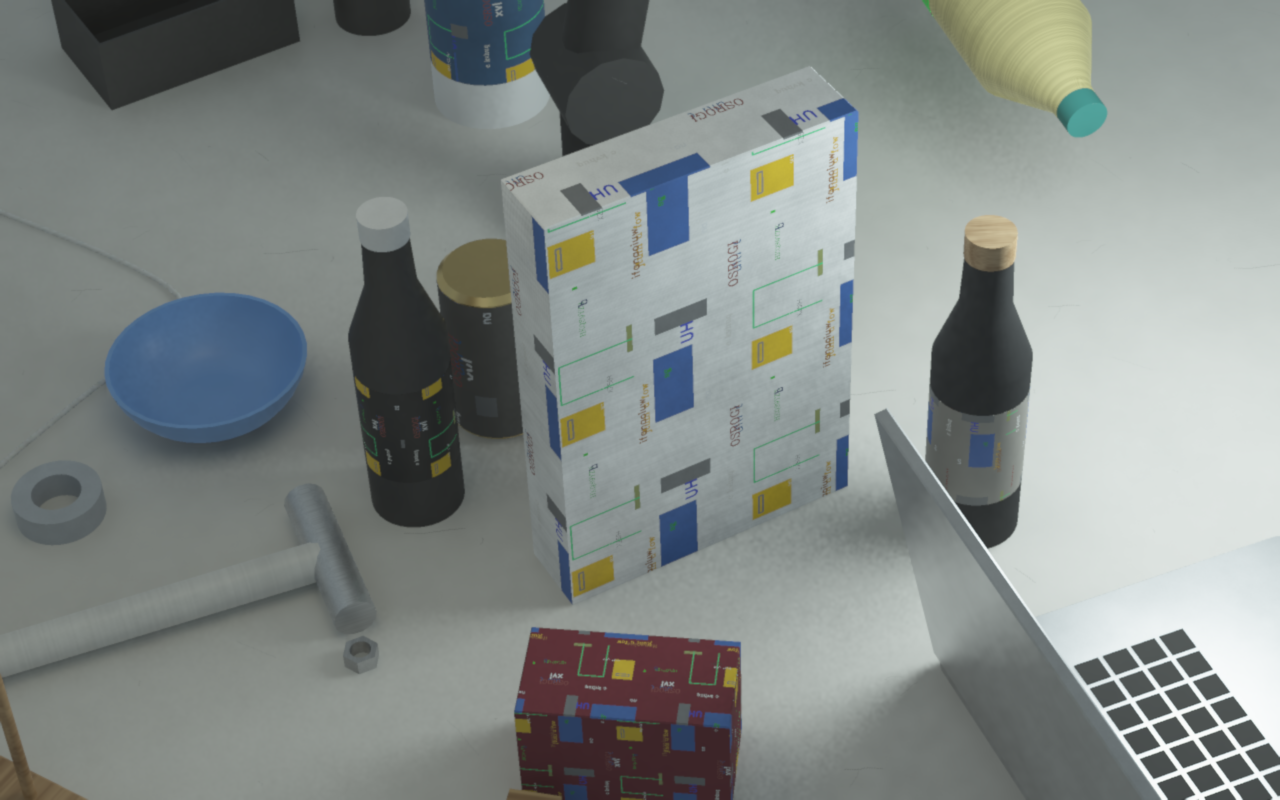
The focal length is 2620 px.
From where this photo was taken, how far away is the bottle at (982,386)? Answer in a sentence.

The distance between the lens and the bottle at (982,386) is 1.53 metres.

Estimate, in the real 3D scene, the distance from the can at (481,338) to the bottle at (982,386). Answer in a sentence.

The can at (481,338) and the bottle at (982,386) are 0.32 metres apart.

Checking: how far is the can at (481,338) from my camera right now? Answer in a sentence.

The can at (481,338) appears at a camera distance of 1.65 metres.

